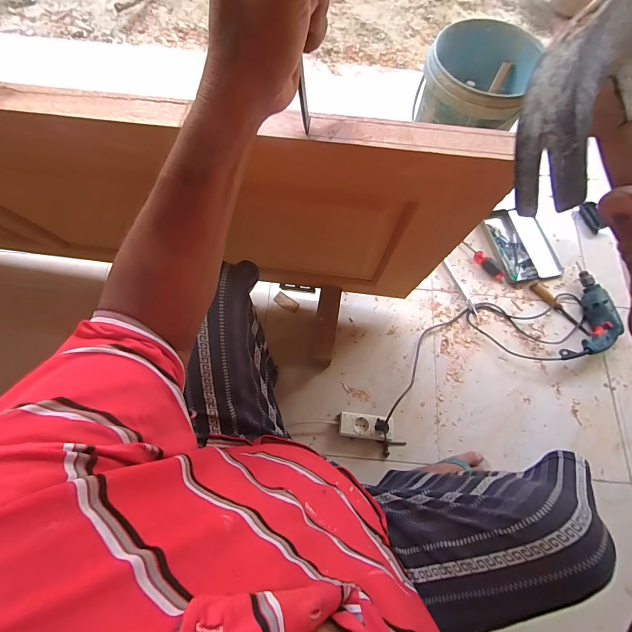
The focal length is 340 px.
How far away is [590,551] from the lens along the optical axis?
35.6 cm

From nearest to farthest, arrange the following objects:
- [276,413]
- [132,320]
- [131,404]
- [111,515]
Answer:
[111,515], [131,404], [132,320], [276,413]

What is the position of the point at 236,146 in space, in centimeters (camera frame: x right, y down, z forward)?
(-6.2, -13.2, 26.1)

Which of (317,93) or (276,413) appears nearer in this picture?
(276,413)

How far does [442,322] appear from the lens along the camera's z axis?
99.8 centimetres

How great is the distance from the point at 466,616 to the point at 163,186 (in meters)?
0.565

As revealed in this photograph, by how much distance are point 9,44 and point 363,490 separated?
80.75 inches

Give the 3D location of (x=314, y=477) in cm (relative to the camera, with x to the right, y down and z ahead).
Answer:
(-0.2, 20.1, 41.9)

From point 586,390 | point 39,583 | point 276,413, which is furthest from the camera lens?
point 586,390

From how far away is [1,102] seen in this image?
14.81 inches

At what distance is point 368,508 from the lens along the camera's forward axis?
44.9 cm

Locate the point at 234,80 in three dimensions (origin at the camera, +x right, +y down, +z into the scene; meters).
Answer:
(-0.054, -0.156, 0.222)

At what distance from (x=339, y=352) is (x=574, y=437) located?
656 millimetres

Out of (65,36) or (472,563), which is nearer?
(472,563)

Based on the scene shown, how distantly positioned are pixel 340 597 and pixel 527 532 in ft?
0.885

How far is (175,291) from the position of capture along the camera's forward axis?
30.8 centimetres

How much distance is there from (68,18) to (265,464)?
200.3cm

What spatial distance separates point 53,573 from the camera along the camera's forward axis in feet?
0.515

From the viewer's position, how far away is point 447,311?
1.011 metres

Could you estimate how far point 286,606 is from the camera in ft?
0.627

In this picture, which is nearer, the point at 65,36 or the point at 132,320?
the point at 132,320

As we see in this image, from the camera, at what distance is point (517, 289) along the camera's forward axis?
1.049m

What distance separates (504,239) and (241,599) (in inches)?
47.33
